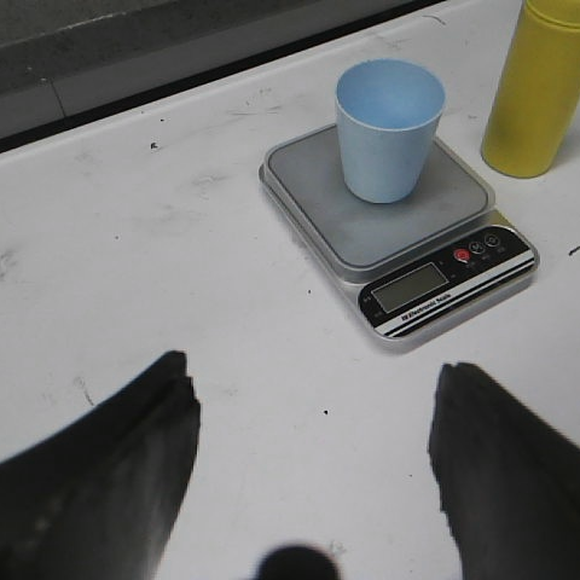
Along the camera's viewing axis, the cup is 0.438 m out.
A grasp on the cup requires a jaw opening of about 0.065 m.
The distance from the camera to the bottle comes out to 0.416 m.
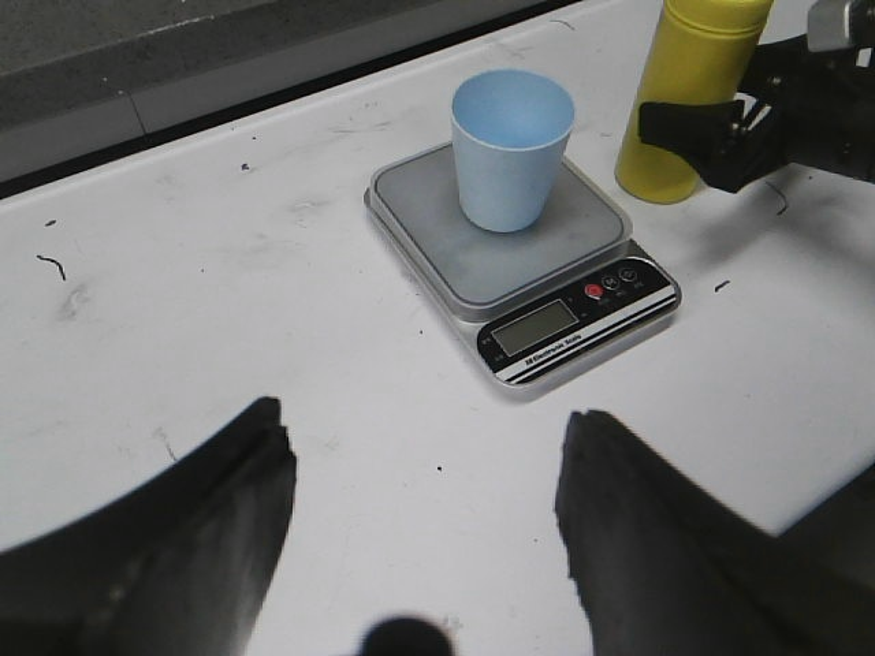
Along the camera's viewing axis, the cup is 0.438 m out.
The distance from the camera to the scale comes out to 0.436 m.
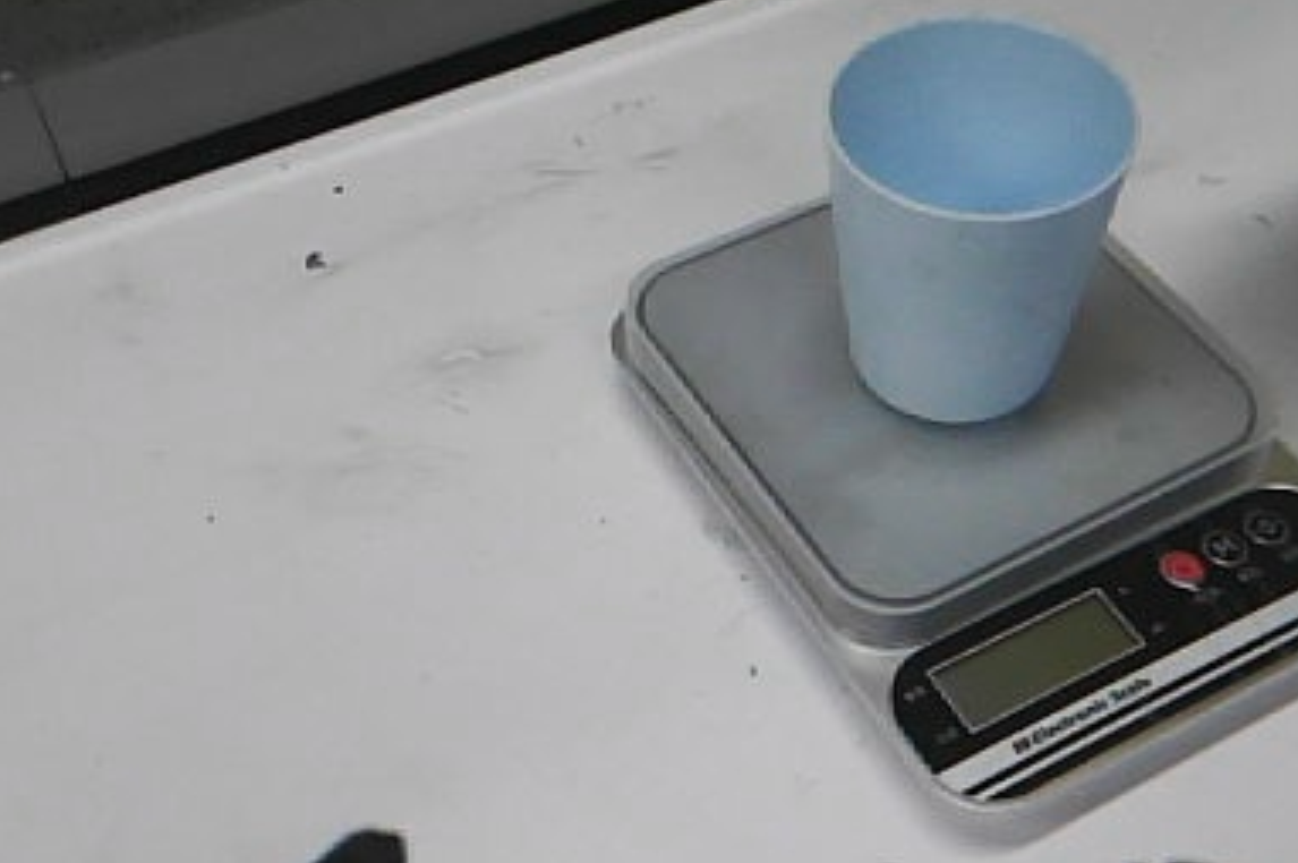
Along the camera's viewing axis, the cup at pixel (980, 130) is 0.437 m out.
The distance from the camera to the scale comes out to 0.437 m.
